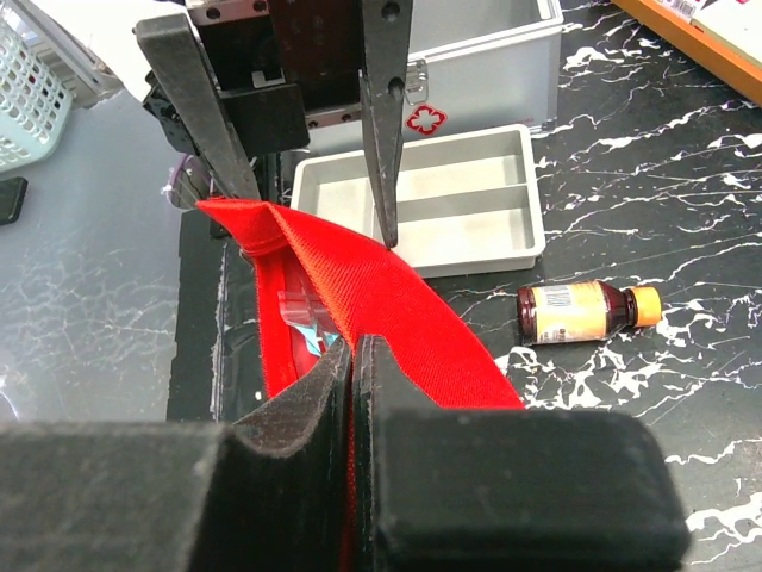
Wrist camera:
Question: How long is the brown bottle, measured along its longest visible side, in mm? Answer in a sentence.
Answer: My estimate is 100 millimeters.

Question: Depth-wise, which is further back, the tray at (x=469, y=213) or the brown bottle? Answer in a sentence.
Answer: The tray is further away.

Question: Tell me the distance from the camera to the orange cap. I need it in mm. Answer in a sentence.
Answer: I'd estimate 335 millimeters.

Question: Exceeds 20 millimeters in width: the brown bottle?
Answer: Yes.

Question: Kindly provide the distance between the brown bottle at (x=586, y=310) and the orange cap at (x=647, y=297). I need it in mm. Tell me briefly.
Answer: Straight line: 45 millimeters.

